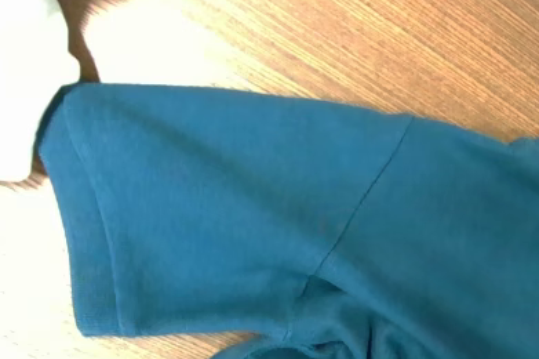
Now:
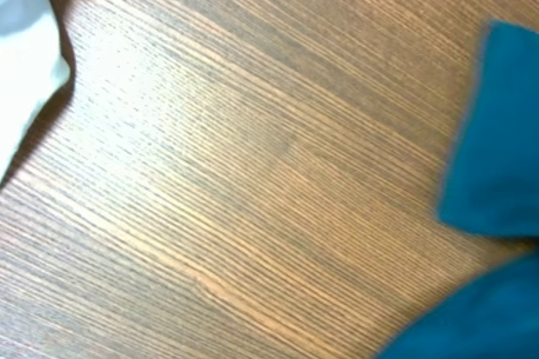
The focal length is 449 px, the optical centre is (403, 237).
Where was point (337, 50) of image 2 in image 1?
[331, 62]
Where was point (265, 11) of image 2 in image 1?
[265, 27]
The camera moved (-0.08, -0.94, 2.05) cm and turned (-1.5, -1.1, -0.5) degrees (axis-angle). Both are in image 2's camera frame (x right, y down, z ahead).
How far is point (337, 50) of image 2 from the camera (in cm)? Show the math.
Match in image 1: (331, 62)
Lens distortion: small
With the camera's turn undone = (331, 62) rotated by (1.5, 1.1, 0.5) degrees = (341, 48)
Disparity in x = 341 − 337 = 4 px, too small to triangulate
Depth by eye ≈ 25.5 cm
